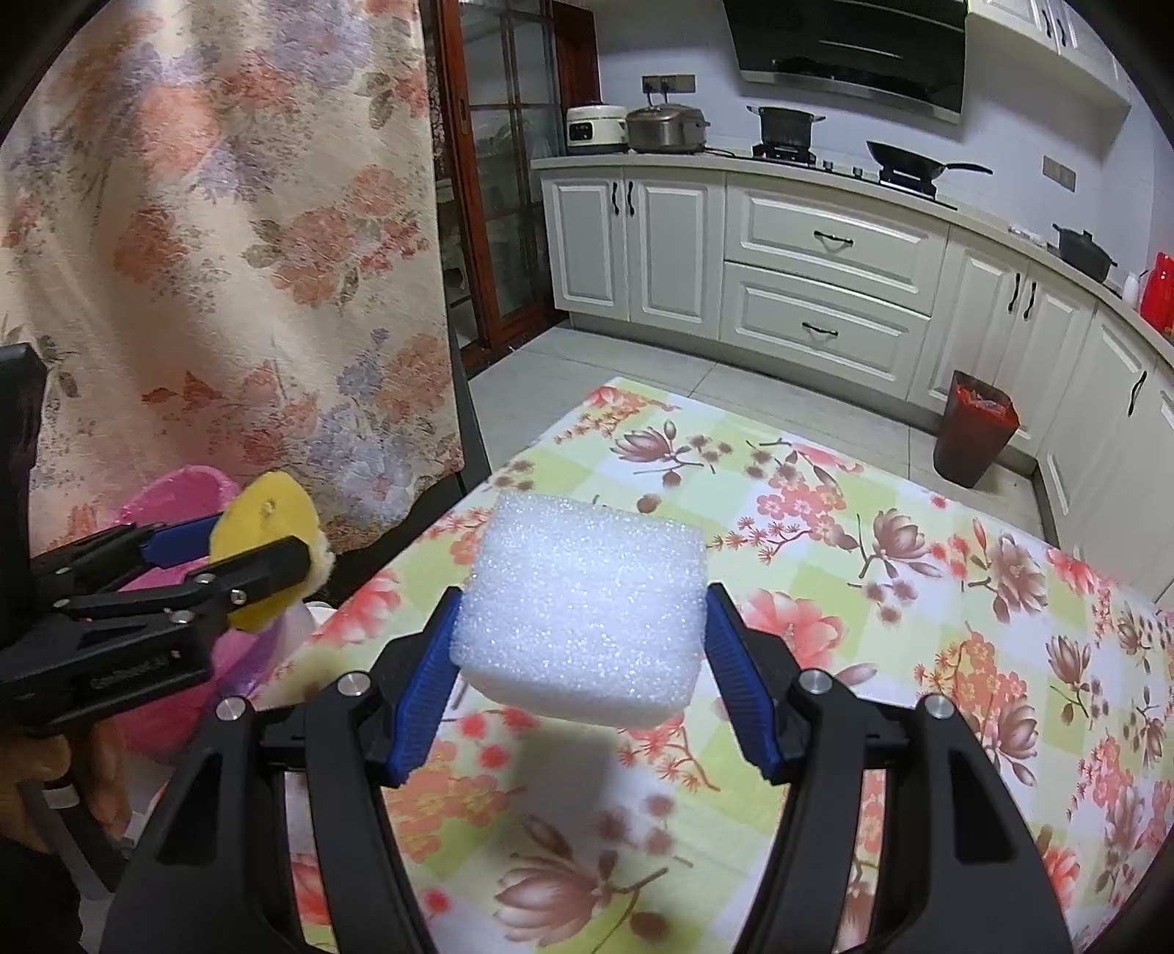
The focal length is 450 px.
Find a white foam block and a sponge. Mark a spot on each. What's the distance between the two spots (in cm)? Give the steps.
White foam block: pixel (580, 621), depth ≈ 10.4 cm
Sponge: pixel (271, 511), depth ≈ 15.8 cm
Gap across the image ≈ 13.3 cm
Depth gap = 15.8 - 10.4 = 5.4 cm
Straight-line distance = sqrt(gap across the image^2 + depth gap^2) = sqrt(13.3^2 + 5.4^2) = 14.4 cm
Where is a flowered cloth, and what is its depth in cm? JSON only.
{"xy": [540, 833], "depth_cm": 16.8}
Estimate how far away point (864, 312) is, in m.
1.172
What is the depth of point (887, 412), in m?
1.338
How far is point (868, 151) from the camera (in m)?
1.107
